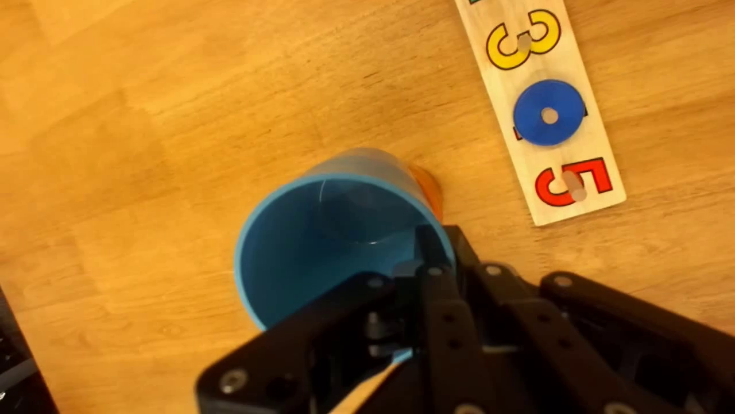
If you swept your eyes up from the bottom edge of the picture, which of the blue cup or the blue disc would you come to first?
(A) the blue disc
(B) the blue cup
B
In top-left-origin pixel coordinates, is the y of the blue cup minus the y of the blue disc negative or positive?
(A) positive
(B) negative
A
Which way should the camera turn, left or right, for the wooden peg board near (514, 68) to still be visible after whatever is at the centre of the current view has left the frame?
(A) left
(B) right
B
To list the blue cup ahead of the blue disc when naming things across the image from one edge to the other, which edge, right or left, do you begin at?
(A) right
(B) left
B
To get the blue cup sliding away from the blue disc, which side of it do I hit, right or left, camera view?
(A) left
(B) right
B
